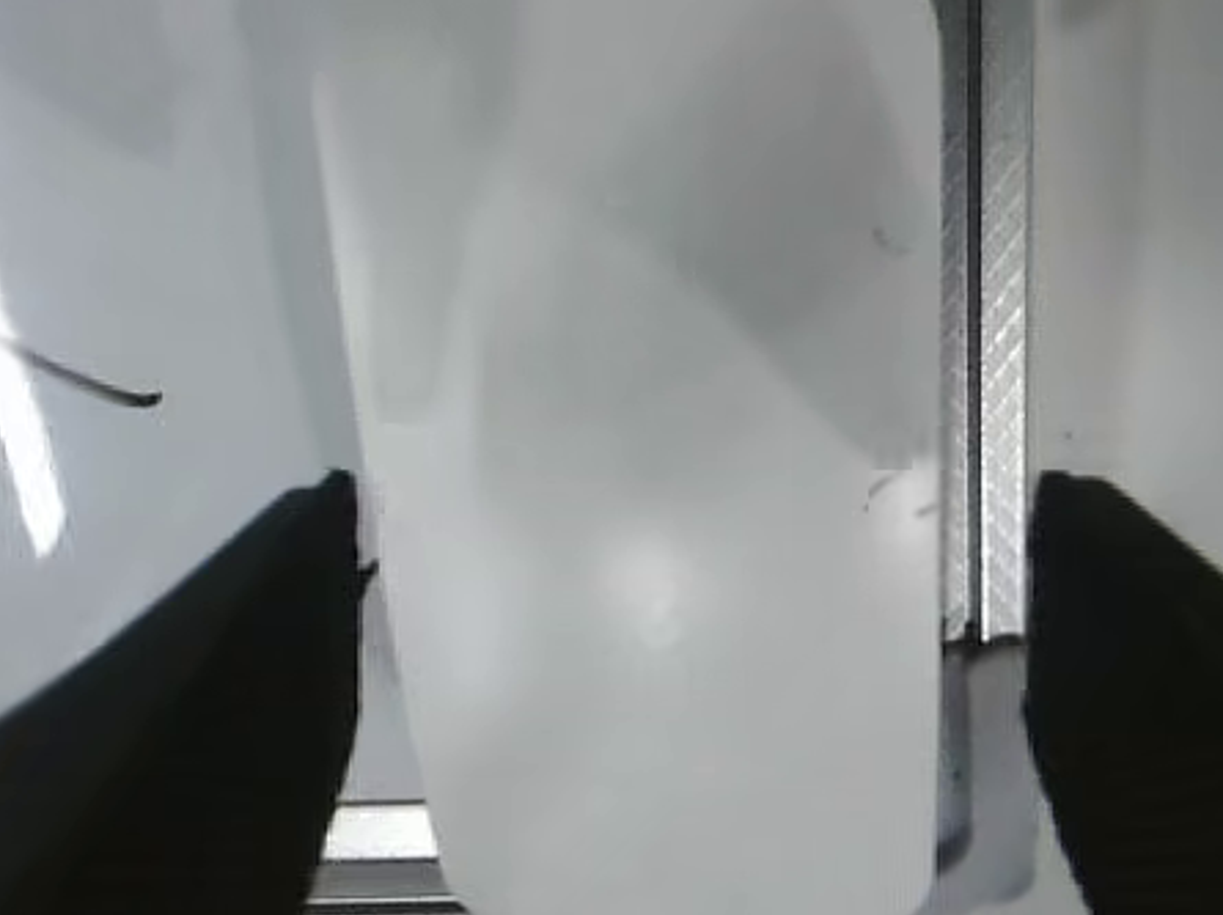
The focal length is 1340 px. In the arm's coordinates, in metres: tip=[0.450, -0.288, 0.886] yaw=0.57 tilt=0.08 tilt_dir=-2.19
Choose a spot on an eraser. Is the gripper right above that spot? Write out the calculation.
Eraser: at (649, 424)
Spot straight below the gripper: (695, 455)
Error right in the picture ≈ -0.004 m
Error up in the picture ≈ 0.003 m
Picture right, in the arm's axes = (cos(yaw), sin(yaw)) = (cos(0.57), sin(0.57)) = (0.842, 0.540)
Picture up, in the arm's axes = (-sin(yaw), cos(yaw)) = (-0.540, 0.842)
Move = error right × picture right + error up × picture up = -0.004 × (0.842, 0.540) + 0.003 × (-0.540, 0.842) = (-0.005, 0.000) m
New position = tip + move = (0.450, -0.288) + (-0.005, 0.000) = (0.445, -0.288) m
Length of the move = √((-0.005)² + 0.000²) = 0.005 m
Lined up (within 0.02 m)? 0.005 < 0.02, so yes
